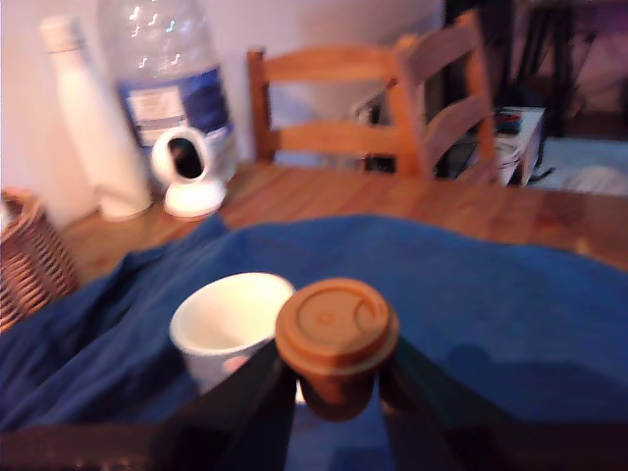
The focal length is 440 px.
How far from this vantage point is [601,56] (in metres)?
2.838

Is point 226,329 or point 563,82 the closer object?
point 226,329

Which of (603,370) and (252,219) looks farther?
(252,219)

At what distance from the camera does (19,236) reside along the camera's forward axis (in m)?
0.377

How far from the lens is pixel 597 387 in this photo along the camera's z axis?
28.7 cm

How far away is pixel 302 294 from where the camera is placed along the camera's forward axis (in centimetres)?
11.0

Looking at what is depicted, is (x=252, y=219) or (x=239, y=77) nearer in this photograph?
(x=252, y=219)

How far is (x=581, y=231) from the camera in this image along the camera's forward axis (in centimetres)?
47.5

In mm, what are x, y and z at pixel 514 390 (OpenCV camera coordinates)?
(134, 102, 301)

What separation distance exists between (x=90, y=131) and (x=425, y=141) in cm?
47.9

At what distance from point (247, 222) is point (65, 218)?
10.63 inches

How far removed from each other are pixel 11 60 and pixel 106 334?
396 mm

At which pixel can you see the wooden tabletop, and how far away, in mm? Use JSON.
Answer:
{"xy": [413, 201], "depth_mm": 579}

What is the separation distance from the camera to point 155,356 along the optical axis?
323 mm

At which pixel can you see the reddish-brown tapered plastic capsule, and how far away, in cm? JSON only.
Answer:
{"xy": [338, 338], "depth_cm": 9.9}

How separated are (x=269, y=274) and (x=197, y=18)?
389 mm

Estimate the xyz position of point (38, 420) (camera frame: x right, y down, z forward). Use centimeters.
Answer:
(-17.7, 11.5, 28.3)

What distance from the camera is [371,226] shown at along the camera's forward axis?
0.463 metres

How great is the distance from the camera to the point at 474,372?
31.8 cm

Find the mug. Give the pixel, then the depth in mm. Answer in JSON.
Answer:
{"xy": [231, 323], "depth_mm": 330}
